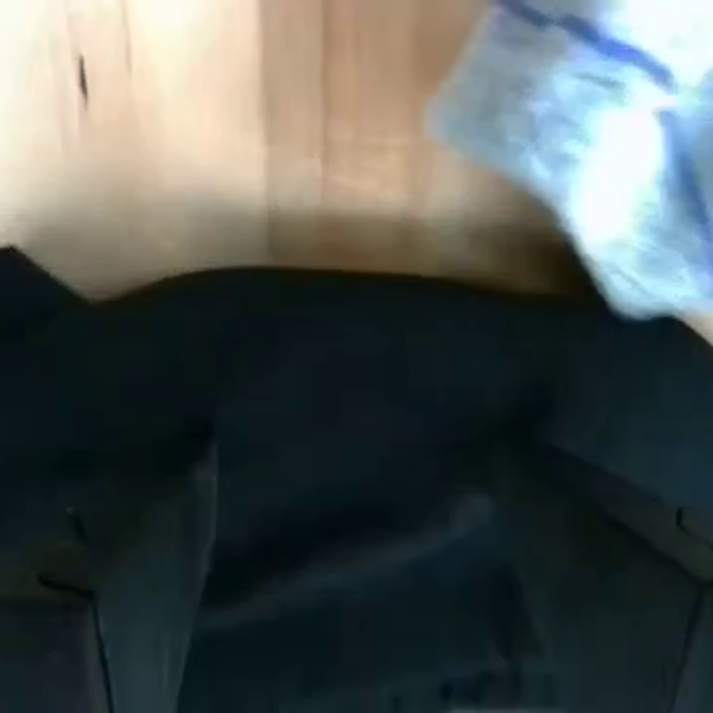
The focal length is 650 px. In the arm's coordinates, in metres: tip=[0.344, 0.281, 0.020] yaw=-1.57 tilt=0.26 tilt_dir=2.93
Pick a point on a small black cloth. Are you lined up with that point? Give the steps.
Small black cloth: at (311, 414)
Spot straight below the gripper: (371, 453)
Offset right in the image ~ -0.011 m
Offset up in the image ~ 0.007 m
Image right, in the arm's axes = (cos(yaw), sin(yaw)) = (cos(-1.57), sin(-1.57)) = (0.001, -1.000)
Image up, in the arm's axes = (-sin(yaw), cos(yaw)) = (1.000, 0.001)
Move = offset right * image right + offset up * image up = -0.011 * (0.001, -1.000) + 0.007 * (1.000, 0.001) = (0.007, 0.011) m
New position = tip + move = (0.344, 0.281) + (0.007, 0.011) = (0.351, 0.292) m
Length of the move = sqrt(0.007**2 + 0.011**2) = 0.013 m
Lined up (within 0.02 m)? 0.013 < 0.02, so yes
